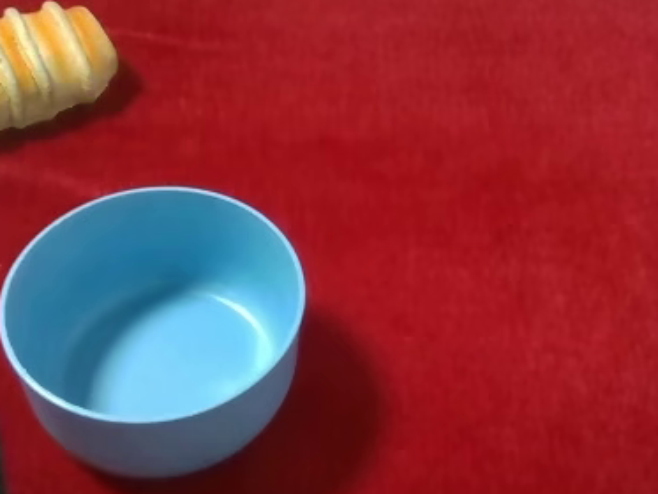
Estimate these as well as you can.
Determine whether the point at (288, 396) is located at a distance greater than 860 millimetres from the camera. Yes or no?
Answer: no
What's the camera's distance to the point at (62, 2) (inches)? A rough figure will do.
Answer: 24 inches
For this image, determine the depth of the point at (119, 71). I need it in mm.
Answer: 573 millimetres
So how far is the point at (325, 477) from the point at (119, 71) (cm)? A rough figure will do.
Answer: 26 centimetres
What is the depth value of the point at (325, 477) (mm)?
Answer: 417 millimetres
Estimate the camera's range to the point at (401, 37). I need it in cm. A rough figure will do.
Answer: 60 centimetres
